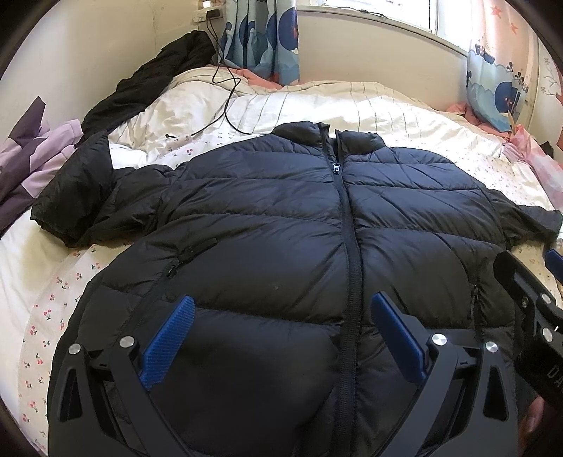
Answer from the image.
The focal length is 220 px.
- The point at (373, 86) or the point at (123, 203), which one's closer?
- The point at (123, 203).
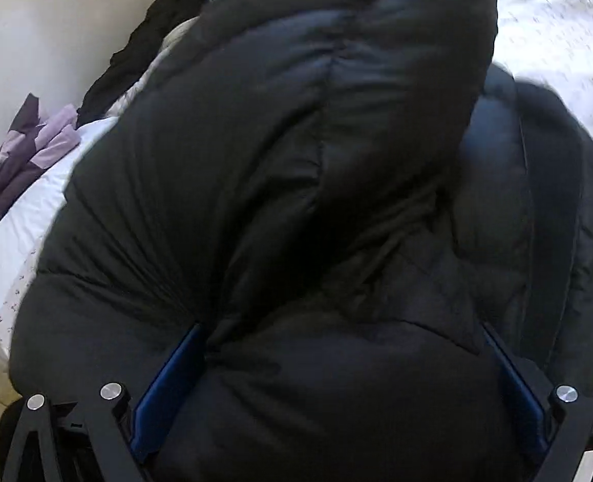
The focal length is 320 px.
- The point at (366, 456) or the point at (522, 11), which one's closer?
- The point at (366, 456).
